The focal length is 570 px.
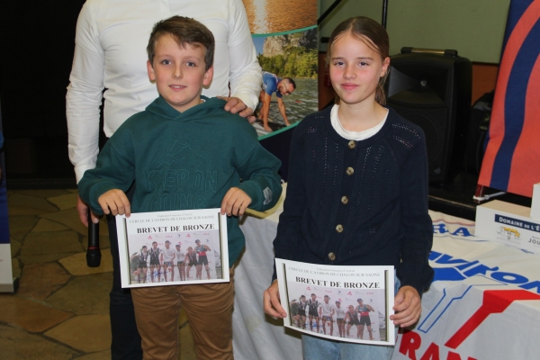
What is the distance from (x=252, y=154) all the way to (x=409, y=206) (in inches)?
17.4

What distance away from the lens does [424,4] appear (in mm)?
4527

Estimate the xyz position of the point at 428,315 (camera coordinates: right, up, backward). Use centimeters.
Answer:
(44, -37, -157)

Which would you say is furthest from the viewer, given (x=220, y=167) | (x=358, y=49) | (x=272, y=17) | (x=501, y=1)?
(x=501, y=1)

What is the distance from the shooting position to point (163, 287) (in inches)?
60.9

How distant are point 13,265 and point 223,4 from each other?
8.10 feet

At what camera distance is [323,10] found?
5426 mm

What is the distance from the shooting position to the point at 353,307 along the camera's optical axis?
126cm

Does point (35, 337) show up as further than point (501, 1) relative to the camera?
No

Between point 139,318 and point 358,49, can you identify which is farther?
point 139,318

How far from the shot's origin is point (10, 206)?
443 centimetres

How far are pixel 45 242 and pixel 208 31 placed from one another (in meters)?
2.73

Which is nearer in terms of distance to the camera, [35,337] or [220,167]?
[220,167]

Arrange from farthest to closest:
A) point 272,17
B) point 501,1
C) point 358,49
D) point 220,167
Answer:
1. point 501,1
2. point 272,17
3. point 220,167
4. point 358,49

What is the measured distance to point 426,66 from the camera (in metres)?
2.61

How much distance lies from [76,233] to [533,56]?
122 inches

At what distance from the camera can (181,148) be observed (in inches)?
58.4

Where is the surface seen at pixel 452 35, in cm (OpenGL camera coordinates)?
(140, 111, -439)

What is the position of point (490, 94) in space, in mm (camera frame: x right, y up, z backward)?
(1102, 430, -2865)

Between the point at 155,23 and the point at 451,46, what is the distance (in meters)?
3.36

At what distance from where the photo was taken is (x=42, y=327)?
2.71 metres

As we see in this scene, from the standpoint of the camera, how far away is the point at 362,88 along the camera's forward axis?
4.14 ft

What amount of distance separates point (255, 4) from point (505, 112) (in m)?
1.20
